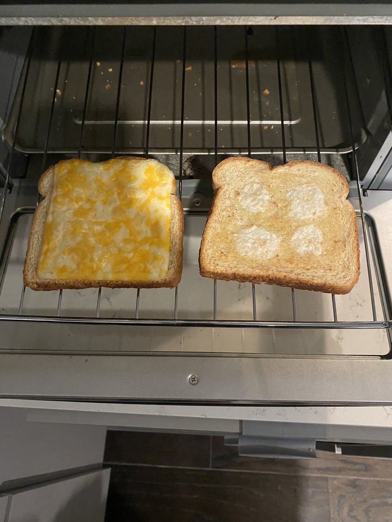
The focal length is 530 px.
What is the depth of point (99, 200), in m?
0.399
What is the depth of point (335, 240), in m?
0.395
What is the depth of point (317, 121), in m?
0.443
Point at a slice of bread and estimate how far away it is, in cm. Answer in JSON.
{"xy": [280, 226], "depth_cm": 39.4}
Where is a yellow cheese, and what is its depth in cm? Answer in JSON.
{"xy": [108, 221], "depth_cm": 39.2}
